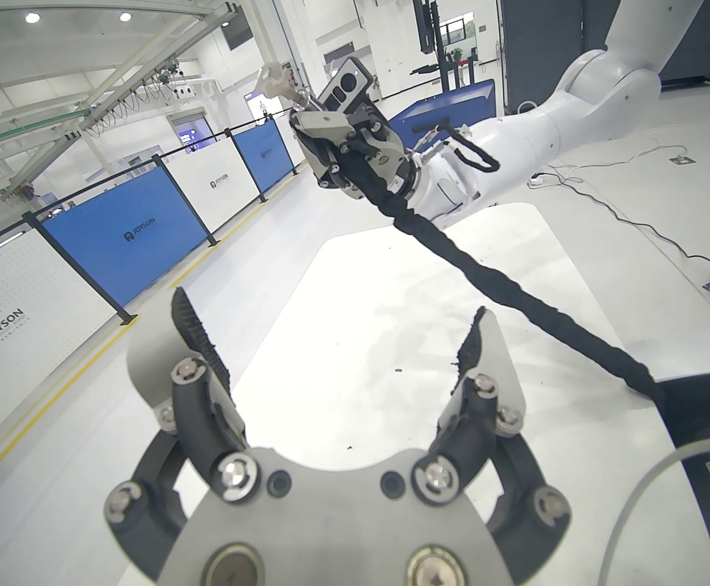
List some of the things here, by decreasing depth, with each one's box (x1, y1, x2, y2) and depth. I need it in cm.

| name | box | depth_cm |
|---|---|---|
| blue partition panel | [234, 120, 293, 193] | 439.0 |
| white partition panel | [166, 139, 258, 231] | 364.5 |
| blue partition panel | [45, 168, 206, 305] | 250.5 |
| black monitor | [413, 0, 435, 54] | 163.0 |
| blue box | [389, 80, 496, 150] | 94.0 |

